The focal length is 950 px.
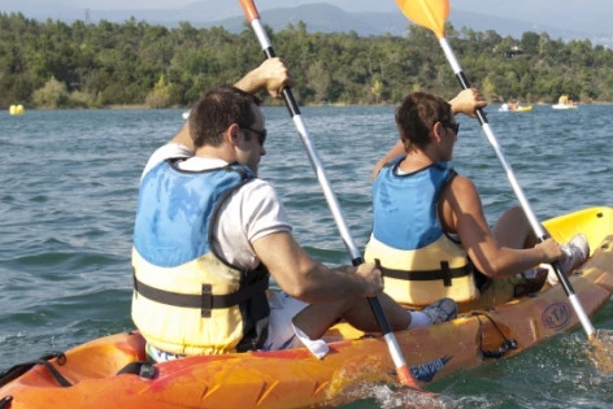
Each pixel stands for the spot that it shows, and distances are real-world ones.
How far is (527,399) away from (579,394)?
0.31 metres

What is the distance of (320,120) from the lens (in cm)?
4455

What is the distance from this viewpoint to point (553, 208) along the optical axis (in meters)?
11.2

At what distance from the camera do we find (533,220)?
605 cm

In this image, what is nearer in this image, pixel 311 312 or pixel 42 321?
pixel 311 312

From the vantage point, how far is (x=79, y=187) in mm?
14415

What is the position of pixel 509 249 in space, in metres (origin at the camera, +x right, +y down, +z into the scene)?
(1.13, 0.25, 5.26)

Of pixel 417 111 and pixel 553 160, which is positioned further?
pixel 553 160

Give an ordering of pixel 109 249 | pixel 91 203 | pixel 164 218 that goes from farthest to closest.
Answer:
pixel 91 203 → pixel 109 249 → pixel 164 218

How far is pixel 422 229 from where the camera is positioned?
5188mm

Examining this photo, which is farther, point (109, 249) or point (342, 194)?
point (342, 194)

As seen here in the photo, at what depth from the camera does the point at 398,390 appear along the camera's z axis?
4693mm

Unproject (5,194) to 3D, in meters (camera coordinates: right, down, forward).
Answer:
(-4.30, -0.15, 13.69)

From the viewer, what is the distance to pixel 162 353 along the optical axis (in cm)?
437

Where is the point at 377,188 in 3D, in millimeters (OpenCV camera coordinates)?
(400, -88, 5379)

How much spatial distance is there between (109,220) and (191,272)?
703cm

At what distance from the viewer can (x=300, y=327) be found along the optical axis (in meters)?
4.47

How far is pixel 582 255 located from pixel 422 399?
7.99 ft

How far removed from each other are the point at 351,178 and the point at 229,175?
10.9m

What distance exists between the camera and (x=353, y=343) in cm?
468

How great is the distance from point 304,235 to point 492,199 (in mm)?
3589

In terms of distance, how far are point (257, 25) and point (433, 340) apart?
82.2 inches

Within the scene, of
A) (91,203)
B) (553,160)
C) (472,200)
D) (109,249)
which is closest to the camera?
(472,200)
